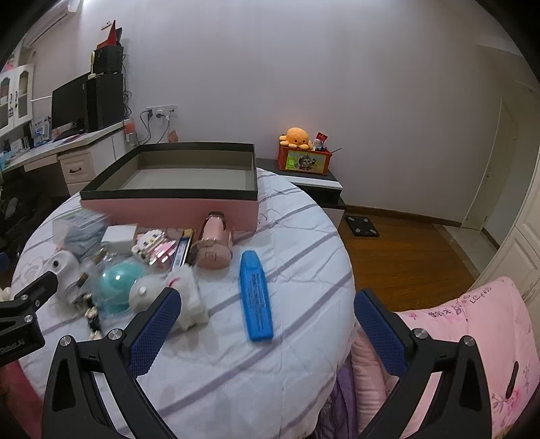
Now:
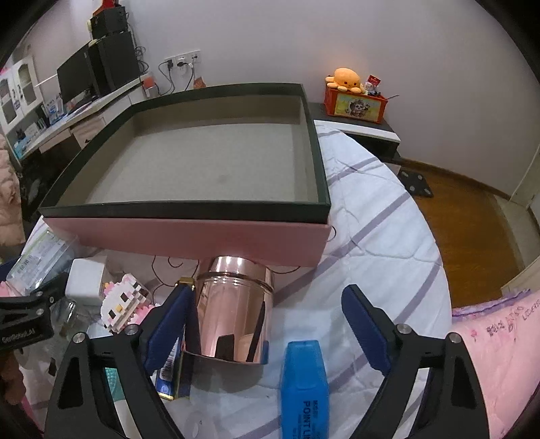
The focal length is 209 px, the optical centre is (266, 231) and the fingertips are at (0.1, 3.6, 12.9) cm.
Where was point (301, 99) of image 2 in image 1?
[252, 154]
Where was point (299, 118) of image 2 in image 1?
[251, 167]
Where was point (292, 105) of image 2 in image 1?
[246, 158]
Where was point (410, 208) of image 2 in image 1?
[315, 210]
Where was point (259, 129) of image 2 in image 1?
[225, 172]
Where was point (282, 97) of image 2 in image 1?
[240, 152]
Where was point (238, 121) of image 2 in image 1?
[211, 167]
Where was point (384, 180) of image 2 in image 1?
[299, 198]
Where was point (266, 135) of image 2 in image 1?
[229, 175]
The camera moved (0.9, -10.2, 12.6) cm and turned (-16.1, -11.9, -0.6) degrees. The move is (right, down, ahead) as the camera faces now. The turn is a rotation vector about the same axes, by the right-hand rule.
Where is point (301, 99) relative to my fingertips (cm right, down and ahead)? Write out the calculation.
Same point in image 1: (252, 154)
Lens distortion: too large to triangulate
Estimated depth: about 22.8 cm
Right of the camera: about 4.6 cm
Down from the camera: about -17.1 cm
From the fingertips = (right, down, depth) - fingertips = (4.6, -17.1, 22.8) - (0.1, 3.6, 12.9) = (4.5, -20.7, 9.9) cm
Is that point where the fingertips would close? no
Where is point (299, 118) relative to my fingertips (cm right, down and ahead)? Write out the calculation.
Same point in image 1: (251, 167)
Lens distortion: too large to triangulate
Estimated depth: about 25.3 cm
Right of the camera: about 4.6 cm
Down from the camera: about -15.5 cm
From the fingertips = (right, down, depth) - fingertips = (4.6, -15.5, 25.3) - (0.1, 3.6, 12.9) = (4.5, -19.1, 12.4) cm
Is that point where the fingertips would close? no
